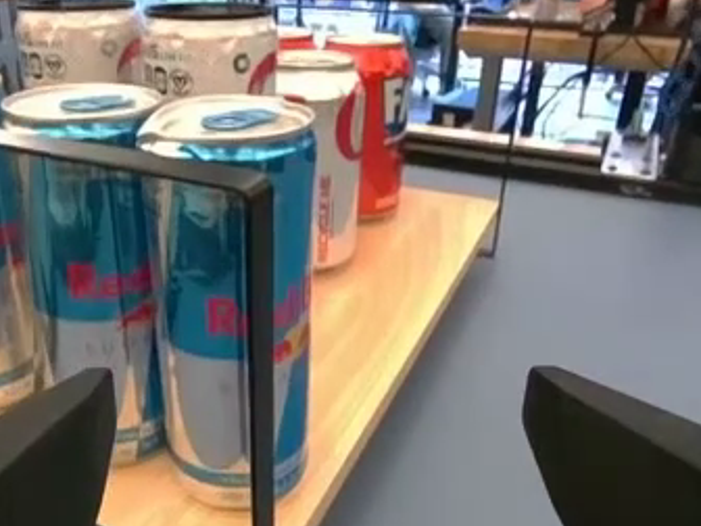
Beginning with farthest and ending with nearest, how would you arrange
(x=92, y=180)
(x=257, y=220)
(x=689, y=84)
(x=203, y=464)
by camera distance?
(x=689, y=84)
(x=203, y=464)
(x=92, y=180)
(x=257, y=220)

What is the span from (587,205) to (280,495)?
54.5 centimetres

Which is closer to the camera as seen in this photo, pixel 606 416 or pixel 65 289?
pixel 606 416

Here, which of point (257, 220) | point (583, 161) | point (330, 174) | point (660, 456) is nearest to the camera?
point (660, 456)

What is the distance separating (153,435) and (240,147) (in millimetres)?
122

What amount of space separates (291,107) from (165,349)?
9.0cm

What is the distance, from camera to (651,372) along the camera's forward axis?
43.2 cm

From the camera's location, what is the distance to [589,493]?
93 mm

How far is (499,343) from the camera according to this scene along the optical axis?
0.449m

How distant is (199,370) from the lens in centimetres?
21.3

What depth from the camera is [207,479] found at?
23.1cm

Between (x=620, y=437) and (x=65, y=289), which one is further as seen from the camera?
(x=65, y=289)

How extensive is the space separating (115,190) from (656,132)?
70.6 centimetres

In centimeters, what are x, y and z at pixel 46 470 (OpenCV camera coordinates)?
(-3.6, 2.5, 7.6)

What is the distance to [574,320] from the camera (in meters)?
0.486

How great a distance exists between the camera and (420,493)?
319mm

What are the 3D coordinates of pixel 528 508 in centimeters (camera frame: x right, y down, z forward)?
(8.0, 11.2, 31.8)

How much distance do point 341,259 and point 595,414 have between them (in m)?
0.326

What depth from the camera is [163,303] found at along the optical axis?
0.215 meters

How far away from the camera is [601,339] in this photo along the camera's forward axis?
0.465 m

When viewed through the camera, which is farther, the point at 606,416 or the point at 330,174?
the point at 330,174

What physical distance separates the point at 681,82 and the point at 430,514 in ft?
1.857

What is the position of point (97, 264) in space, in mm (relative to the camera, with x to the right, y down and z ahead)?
(-83, 0, 211)
